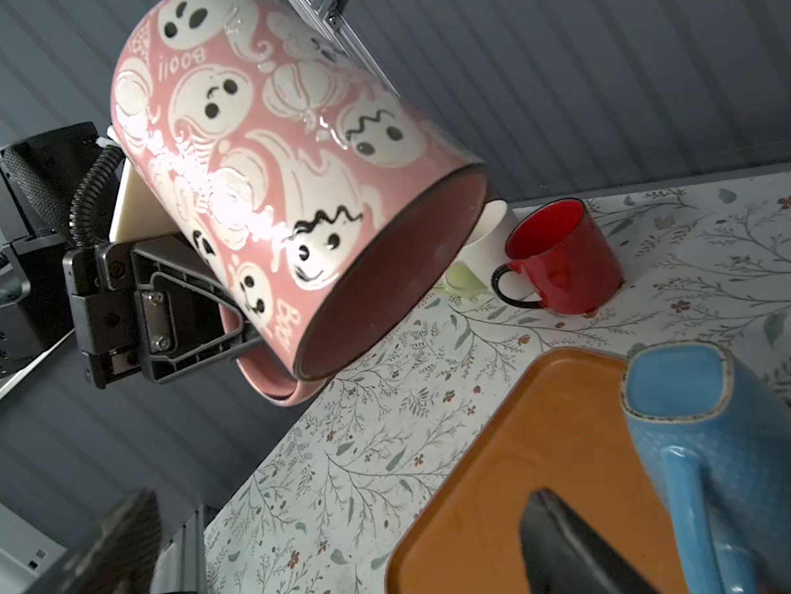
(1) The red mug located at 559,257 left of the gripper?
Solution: nope
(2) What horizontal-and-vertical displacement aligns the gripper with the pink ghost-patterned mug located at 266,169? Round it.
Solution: About 1 inch to the left and 2 inches up.
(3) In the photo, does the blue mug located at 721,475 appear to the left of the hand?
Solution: nope
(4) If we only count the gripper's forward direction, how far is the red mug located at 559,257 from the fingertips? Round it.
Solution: 13 inches.
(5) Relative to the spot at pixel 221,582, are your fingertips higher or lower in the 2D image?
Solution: The fingertips are higher in the 2D image.
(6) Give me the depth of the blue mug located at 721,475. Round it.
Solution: The blue mug located at 721,475 sits about 8 inches away.
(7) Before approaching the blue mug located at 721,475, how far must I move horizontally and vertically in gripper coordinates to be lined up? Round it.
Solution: The alignment correction needed for the blue mug located at 721,475 in the end effector's frame is 7 inches right and 4 inches down.
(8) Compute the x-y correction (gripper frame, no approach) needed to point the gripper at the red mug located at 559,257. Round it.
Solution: The in-plane displacement from the gripper axis to the red mug located at 559,257 amounts to 9 inches right and 4 inches down.
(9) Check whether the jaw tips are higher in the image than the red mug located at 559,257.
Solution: Nope.
